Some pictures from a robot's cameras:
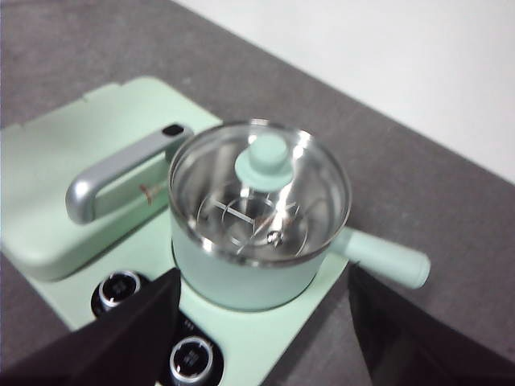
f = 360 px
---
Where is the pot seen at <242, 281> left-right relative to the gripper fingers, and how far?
Roughly 1.7 centimeters to the left for the pot seen at <242, 281>.
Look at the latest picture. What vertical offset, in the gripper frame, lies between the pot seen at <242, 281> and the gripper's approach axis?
I'd say 9.8 centimeters down.
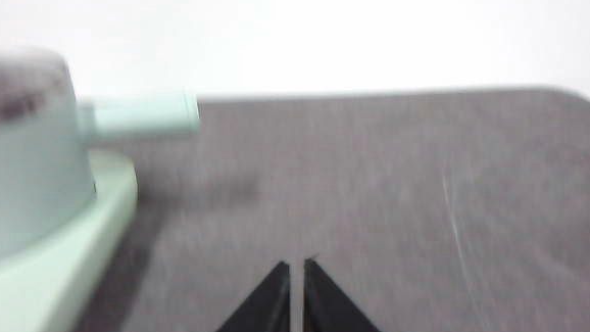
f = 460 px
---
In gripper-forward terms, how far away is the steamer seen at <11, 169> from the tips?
Around 14.7 centimeters forward.
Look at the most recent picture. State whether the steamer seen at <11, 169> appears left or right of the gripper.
I'd say left.
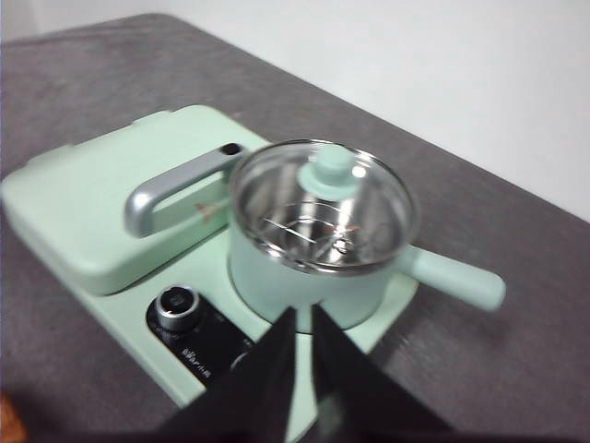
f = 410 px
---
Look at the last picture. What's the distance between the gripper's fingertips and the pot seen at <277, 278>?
About 19.0 centimeters.
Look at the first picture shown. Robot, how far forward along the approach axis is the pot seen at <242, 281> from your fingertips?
I'd say 13.7 centimeters.
